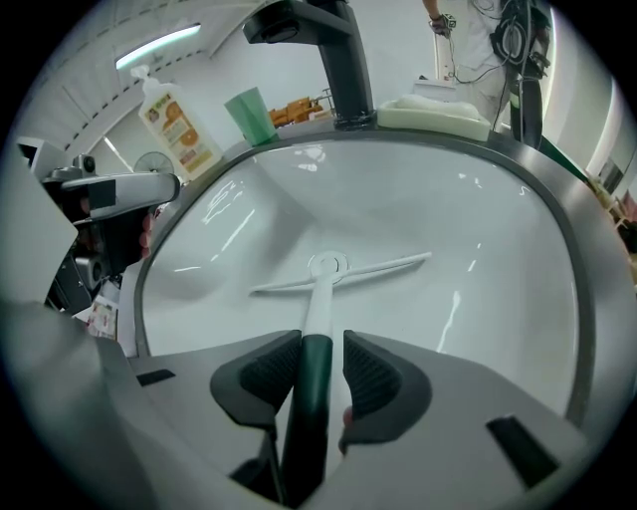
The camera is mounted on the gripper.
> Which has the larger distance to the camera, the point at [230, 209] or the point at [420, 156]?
My answer is the point at [230, 209].
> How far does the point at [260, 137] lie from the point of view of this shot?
Approximately 0.218 m.
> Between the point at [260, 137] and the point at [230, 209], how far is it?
Looks like 0.145 m.
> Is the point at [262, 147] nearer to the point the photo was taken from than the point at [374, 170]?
no
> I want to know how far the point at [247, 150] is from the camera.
0.232 m or so.
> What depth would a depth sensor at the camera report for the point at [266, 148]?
It's about 0.216 m away.
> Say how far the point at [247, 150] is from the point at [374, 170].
Somewhere around 0.235 m.
